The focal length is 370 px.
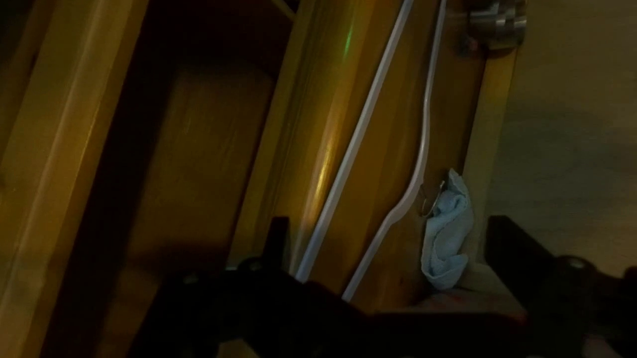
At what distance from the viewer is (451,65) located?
1.452ft

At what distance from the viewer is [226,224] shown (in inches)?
19.91

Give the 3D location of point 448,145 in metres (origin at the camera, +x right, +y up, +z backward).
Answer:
(0.171, 0.048, -0.490)

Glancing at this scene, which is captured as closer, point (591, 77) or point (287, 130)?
point (287, 130)

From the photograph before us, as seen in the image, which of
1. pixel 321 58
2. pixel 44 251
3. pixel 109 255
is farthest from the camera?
pixel 109 255

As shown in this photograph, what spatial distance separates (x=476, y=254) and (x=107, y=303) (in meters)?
0.475

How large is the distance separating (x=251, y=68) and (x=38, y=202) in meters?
0.334

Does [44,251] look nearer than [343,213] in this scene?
Yes

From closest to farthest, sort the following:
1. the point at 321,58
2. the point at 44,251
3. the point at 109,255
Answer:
the point at 44,251 → the point at 321,58 → the point at 109,255

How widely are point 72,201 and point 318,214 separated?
0.149 meters

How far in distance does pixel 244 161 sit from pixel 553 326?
1.528 feet

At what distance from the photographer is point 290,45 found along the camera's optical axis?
334 mm

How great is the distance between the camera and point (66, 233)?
0.712 ft

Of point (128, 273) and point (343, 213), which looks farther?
point (128, 273)

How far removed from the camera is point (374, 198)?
31.1 cm

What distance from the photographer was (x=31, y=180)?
0.739 ft

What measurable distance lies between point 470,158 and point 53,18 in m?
0.527

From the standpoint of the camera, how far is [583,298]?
9.2 cm

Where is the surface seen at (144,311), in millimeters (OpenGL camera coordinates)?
(-204, -151, -423)

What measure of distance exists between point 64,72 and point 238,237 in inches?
6.83

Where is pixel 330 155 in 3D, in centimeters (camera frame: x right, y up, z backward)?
(0.6, 1.7, -24.7)

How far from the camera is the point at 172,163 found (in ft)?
1.398

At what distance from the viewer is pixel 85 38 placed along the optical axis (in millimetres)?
235
